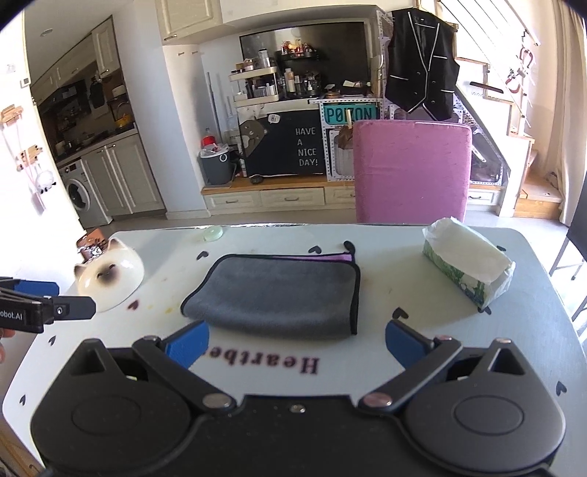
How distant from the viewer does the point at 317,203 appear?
2002mm

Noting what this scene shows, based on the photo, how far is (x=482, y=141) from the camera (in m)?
1.46

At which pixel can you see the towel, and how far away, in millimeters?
[275,294], 471 millimeters

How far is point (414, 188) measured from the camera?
60.32 inches

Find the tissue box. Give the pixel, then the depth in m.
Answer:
[468, 266], 0.383 m

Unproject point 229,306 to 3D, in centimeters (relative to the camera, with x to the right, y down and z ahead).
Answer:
(-12.0, 8.9, 45.2)

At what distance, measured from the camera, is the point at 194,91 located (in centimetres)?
178.2

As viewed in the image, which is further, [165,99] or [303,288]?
[165,99]

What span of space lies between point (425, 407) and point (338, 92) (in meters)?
2.04

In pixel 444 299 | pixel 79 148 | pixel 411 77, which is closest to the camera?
pixel 444 299

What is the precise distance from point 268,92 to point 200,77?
0.73 meters

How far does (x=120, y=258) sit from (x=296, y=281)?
1.250 feet

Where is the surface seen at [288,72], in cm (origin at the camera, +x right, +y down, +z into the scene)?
(-7.5, -119.4, 150.7)

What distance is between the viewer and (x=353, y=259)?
0.52 metres

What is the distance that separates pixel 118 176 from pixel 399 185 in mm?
2386

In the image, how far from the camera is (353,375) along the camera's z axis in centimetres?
34.6

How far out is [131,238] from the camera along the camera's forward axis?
71.1 cm

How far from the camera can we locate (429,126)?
1.32 metres

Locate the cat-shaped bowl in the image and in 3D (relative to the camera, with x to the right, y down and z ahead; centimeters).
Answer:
(110,275), at (-39.4, 4.4, 46.8)

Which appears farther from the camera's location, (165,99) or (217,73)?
(217,73)
